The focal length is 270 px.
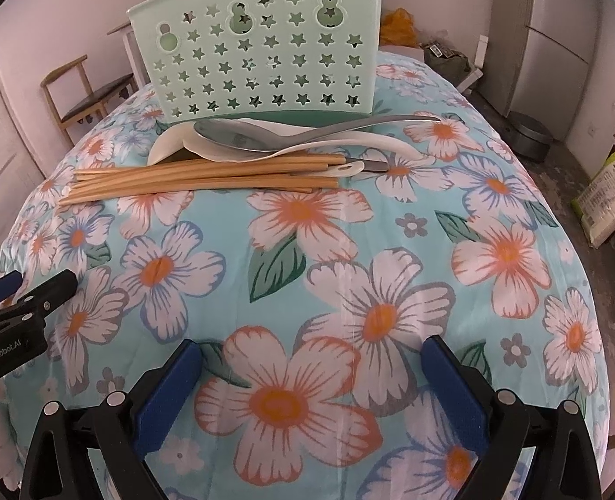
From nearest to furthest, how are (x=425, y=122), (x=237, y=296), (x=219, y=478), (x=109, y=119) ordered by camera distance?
(x=219, y=478)
(x=237, y=296)
(x=425, y=122)
(x=109, y=119)

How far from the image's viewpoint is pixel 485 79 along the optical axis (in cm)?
138.9

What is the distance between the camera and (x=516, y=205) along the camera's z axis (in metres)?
0.140

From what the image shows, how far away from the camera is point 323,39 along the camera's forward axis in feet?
0.455

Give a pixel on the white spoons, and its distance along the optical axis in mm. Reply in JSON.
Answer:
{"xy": [225, 152], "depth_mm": 151}

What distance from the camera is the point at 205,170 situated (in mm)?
162

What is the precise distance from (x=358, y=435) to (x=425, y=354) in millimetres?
41

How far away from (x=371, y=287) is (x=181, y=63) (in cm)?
20.7

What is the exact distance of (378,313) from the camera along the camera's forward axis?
109 millimetres

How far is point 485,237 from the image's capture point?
129mm

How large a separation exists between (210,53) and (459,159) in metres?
0.196

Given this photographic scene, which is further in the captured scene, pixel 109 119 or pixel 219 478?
pixel 109 119

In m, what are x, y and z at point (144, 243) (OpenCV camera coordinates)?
(-0.094, -0.005, 0.136)

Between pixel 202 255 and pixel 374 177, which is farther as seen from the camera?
pixel 374 177

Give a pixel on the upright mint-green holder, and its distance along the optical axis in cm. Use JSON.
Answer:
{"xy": [255, 60], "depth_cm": 15.5}

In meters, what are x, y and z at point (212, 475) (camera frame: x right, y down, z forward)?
(-0.036, 0.083, 0.070)

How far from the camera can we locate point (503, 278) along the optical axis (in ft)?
0.374

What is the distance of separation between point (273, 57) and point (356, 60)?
0.184 ft

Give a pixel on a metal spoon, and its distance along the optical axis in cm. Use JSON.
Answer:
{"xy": [242, 135], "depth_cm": 16.2}

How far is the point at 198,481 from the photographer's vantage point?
0.221ft
